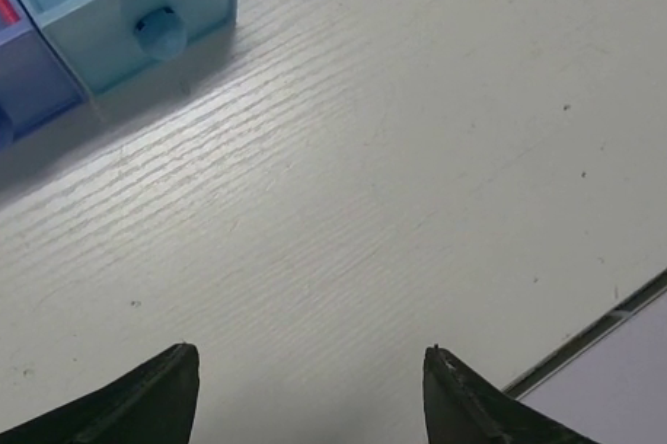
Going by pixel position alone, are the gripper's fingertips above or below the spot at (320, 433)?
above
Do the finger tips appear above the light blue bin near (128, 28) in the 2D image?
no
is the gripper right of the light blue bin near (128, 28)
yes
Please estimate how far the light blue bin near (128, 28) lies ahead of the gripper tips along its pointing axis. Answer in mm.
127 millimetres
